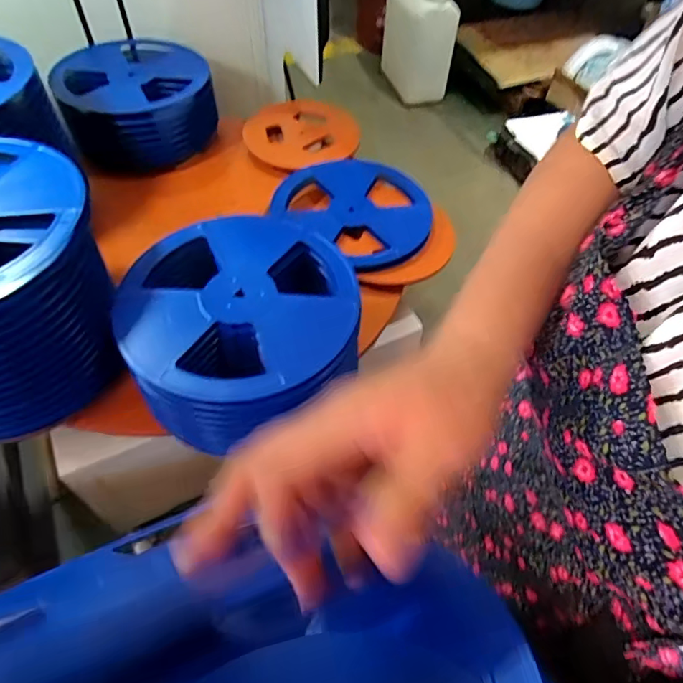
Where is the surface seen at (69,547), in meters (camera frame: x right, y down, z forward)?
(-0.577, 0.439, 1.190)

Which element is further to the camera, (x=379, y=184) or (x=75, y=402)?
(x=379, y=184)

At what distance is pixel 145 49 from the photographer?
1.191m

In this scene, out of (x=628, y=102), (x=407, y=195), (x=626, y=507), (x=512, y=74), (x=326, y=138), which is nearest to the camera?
(x=626, y=507)

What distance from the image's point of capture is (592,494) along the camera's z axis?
0.807ft

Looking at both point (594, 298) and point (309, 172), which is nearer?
point (594, 298)

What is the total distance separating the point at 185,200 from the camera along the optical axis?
1.175 m

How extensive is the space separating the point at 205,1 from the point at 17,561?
4.115 feet

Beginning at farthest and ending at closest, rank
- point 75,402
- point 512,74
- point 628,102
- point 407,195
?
point 512,74
point 407,195
point 75,402
point 628,102

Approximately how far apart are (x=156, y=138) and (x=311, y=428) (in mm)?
1052

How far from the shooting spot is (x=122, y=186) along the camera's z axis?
1.187 m

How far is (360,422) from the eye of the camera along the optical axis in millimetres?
230

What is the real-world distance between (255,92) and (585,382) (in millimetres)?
1420

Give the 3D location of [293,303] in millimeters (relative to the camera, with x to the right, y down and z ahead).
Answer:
(-63, -53, 723)

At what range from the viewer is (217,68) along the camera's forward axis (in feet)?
4.415

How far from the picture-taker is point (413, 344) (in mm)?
1055

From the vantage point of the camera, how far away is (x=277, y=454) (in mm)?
231

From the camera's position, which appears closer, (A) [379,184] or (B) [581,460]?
(B) [581,460]

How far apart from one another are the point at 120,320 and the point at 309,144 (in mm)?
669

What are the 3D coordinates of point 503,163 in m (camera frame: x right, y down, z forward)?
(0.598, -0.654, 1.885)

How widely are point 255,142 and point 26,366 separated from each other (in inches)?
27.48

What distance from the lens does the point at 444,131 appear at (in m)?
1.950

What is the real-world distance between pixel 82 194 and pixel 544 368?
64.0cm
